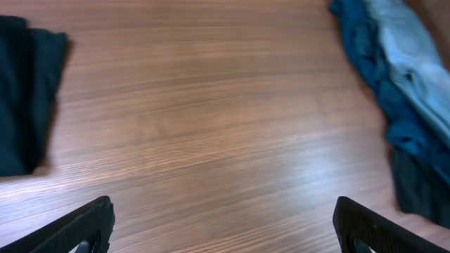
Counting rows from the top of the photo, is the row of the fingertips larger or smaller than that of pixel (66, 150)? larger
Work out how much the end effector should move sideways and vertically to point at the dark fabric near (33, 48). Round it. left: 31 cm, then up: 3 cm
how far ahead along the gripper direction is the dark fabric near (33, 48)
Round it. 31 cm
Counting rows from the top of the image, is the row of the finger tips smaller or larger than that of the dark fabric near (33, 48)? larger
